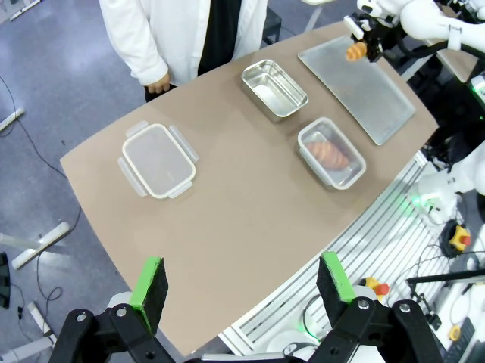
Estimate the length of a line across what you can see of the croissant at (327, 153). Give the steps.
Actual span ≈ 10.7 cm
Opposite edges: (315, 141), (341, 169)
Apparent span = √((341 - 315)² + (169 - 141)²) = 38 px
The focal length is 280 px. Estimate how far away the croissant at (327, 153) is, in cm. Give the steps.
Distance from the camera = focal length · actual span / apparent span = 280 · 10.7 / 38 = 78.8 cm
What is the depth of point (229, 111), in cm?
74.2
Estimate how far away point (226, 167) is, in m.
0.694
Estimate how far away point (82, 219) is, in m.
1.414
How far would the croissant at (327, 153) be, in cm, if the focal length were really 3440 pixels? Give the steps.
Distance from the camera = focal length · actual span / apparent span = 3440 · 10.7 / 38 = 968.6 cm
